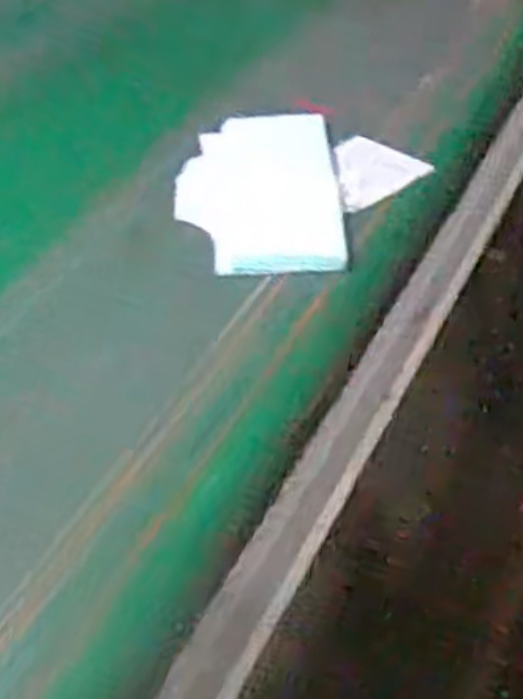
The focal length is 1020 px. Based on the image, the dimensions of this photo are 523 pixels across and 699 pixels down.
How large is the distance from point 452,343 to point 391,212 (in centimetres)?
21.3

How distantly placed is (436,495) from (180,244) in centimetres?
41.9

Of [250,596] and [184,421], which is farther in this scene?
[184,421]

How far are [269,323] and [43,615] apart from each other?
392 millimetres

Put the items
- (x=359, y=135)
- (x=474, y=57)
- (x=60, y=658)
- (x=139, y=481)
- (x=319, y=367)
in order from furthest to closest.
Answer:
(x=474, y=57), (x=359, y=135), (x=319, y=367), (x=139, y=481), (x=60, y=658)

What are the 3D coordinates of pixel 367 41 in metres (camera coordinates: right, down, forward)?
(0.143, -0.416, 1.368)

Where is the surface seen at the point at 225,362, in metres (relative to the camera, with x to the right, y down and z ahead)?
(-0.035, 0.013, 0.998)

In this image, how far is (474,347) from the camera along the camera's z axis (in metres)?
1.034

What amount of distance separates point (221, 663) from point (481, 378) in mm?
419

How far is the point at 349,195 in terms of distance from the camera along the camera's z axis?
121.2cm

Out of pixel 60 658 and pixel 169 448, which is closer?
pixel 60 658

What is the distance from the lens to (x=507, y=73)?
4.944 ft

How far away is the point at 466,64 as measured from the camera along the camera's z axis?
147.5cm

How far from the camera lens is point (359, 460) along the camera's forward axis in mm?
889

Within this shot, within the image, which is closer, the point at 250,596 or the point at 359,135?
the point at 250,596

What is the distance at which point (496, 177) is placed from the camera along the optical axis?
48.43 inches

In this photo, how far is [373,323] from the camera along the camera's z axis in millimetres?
1023

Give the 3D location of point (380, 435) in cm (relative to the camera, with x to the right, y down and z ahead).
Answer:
(10.6, 7.7, 91.4)

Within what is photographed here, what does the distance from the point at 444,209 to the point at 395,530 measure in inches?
16.91

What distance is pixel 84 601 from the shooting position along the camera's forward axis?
0.806m

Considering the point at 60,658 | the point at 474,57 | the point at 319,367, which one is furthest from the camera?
the point at 474,57

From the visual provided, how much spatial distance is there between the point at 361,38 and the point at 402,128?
139 millimetres

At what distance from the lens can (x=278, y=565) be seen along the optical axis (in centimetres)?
80.4
